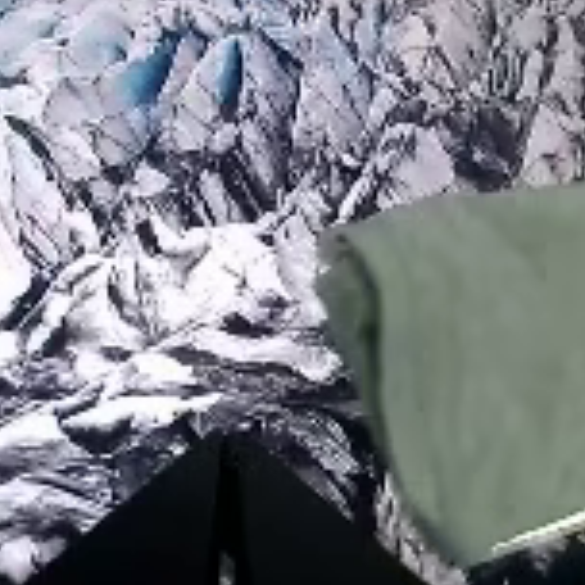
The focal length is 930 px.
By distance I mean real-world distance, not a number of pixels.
Tell me the distance between the point at (225,128) and the point at (567,48).
Answer: about 10.1 in
Checking: how far is the point at (579,159) from the point at (267,275)?
Answer: about 9.3 in
What is the depth value of the point at (567,48)?
Answer: about 25.4 in
Camera-to-point at (267,275) range?
Answer: about 20.8 in
How much distance separates the camera from the point at (579,159)?
Answer: about 24.7 in
So how far away from us is the point at (332,386) in this picture?
Answer: about 20.8 in
